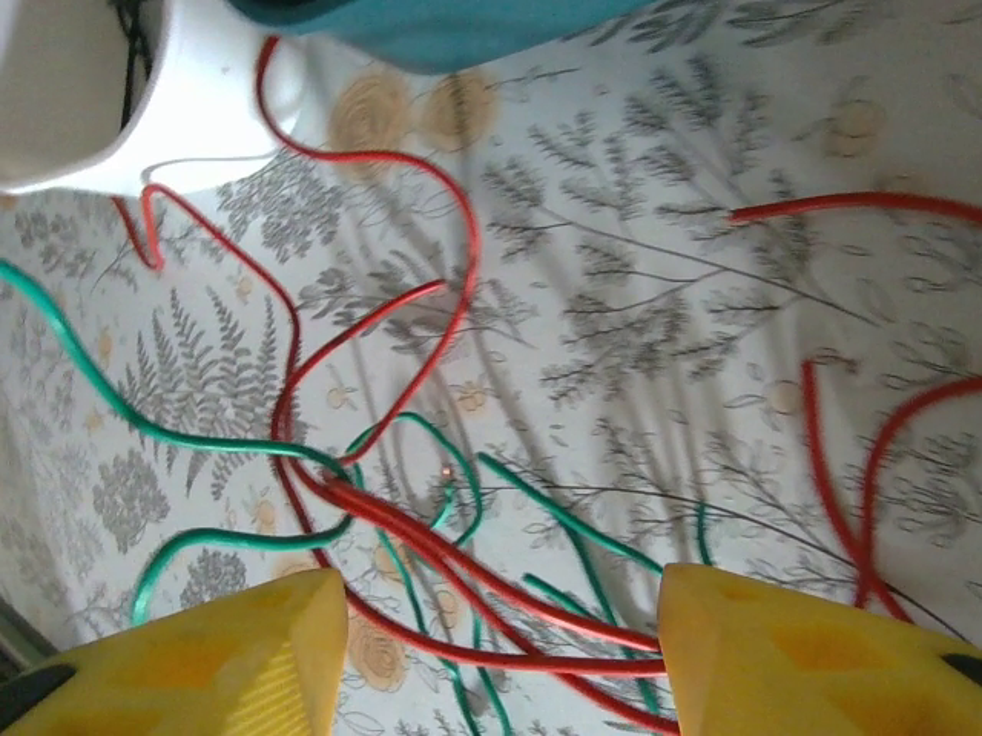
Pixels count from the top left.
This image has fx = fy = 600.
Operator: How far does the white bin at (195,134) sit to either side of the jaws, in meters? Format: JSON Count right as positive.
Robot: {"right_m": -0.105}
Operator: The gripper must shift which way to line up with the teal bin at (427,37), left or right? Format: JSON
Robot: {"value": "left"}
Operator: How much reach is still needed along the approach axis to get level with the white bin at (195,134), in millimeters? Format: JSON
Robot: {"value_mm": 155}
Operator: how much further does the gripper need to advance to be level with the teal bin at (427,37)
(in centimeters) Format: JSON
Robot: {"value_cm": 11.9}
